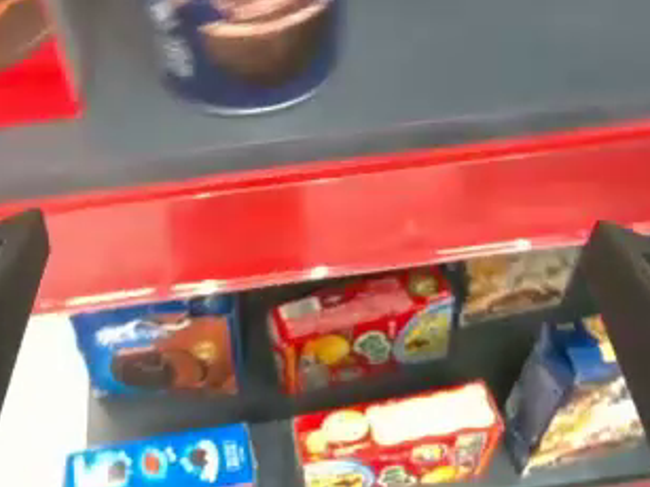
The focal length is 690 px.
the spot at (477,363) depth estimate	594 mm
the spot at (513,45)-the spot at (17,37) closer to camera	the spot at (17,37)
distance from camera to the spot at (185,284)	226 mm
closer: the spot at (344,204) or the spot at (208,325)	the spot at (344,204)
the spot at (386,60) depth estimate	249 mm
